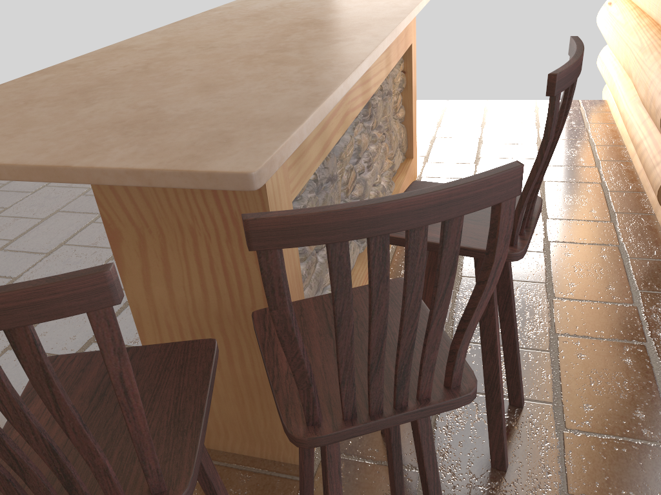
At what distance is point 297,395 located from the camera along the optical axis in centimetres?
110

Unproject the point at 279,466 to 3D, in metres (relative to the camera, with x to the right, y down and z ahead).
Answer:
(-0.18, 0.77, 2.00)

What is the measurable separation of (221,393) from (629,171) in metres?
3.23

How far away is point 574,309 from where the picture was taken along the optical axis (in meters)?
2.62

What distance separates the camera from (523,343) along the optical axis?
2450mm

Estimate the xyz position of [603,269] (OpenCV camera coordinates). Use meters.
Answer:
(1.37, 0.11, 2.88)

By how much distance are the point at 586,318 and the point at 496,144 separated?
224 centimetres

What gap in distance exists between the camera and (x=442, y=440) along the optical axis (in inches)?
80.4

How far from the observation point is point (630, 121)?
3.73 meters

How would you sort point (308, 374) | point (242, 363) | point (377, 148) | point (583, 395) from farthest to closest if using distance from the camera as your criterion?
1. point (377, 148)
2. point (583, 395)
3. point (242, 363)
4. point (308, 374)

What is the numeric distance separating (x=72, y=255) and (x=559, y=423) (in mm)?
2841

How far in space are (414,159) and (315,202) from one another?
6.69ft

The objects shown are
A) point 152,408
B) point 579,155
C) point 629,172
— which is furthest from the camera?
point 579,155

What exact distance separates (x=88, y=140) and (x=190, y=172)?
0.37m

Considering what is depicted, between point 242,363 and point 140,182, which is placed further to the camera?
point 242,363

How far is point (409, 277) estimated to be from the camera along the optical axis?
834 millimetres

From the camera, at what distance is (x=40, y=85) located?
1.84 m

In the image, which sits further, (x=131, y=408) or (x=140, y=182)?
(x=140, y=182)

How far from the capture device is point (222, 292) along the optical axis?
1.69m

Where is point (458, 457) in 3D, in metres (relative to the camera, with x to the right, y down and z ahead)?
(0.44, 0.72, 1.97)

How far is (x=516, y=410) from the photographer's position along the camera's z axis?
2.13 metres

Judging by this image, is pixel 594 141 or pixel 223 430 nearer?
pixel 223 430

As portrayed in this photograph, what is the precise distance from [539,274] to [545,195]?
95 cm
